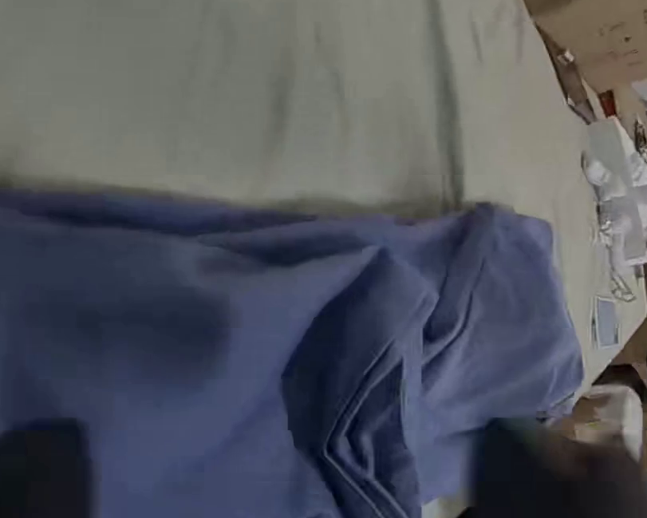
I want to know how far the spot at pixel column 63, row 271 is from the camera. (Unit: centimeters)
13.7 centimeters.
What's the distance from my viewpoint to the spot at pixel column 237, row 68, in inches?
8.5 inches.
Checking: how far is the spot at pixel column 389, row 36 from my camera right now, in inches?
12.7 inches.
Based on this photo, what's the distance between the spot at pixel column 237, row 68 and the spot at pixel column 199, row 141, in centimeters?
5.2 centimeters.
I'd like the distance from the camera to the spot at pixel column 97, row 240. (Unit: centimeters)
14.9 centimeters.
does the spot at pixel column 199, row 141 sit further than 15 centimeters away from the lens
Yes.
